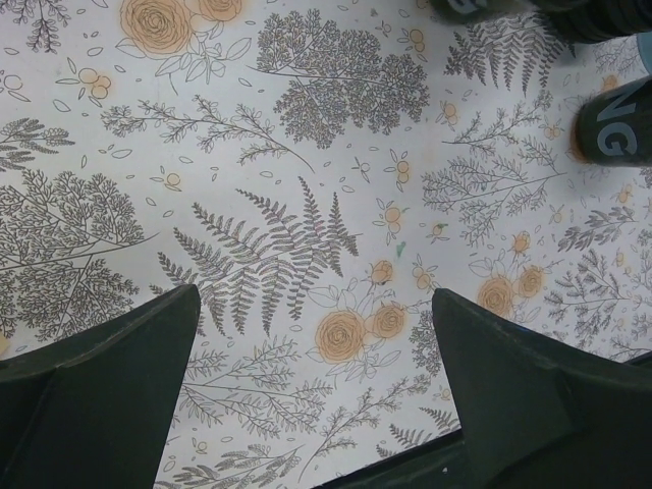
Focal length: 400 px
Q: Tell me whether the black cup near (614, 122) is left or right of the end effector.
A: Right
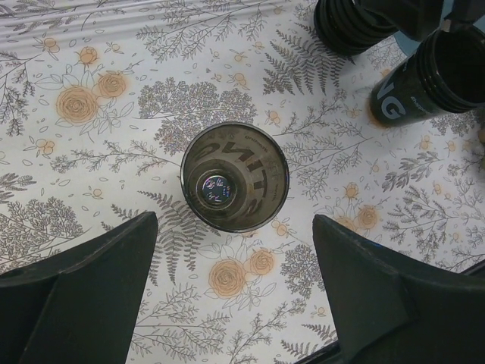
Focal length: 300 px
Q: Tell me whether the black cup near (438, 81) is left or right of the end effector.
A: Right
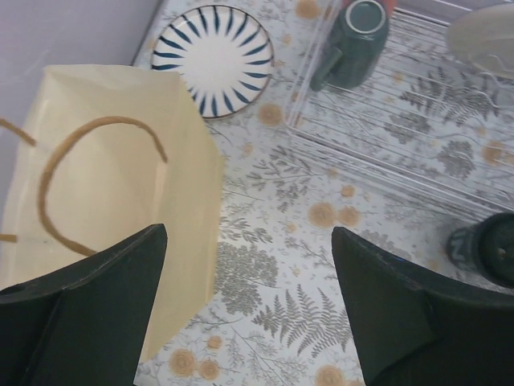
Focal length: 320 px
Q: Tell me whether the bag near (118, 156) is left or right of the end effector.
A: Left
